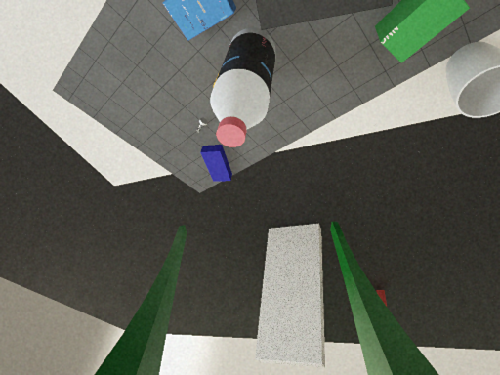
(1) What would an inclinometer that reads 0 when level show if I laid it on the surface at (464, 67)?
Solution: roughly 86°
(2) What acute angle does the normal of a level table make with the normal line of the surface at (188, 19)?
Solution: roughly 0°
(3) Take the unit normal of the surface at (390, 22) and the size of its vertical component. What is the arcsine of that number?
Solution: roughly 0°
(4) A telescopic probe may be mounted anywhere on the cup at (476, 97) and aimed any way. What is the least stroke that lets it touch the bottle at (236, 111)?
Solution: roughly 0.222 metres
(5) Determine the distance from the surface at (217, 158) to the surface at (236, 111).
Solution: roughly 0.266 metres
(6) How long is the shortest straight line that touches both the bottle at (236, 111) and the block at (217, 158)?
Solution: roughly 0.157 metres
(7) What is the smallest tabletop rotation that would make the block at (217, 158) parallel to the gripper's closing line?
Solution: roughly 80°
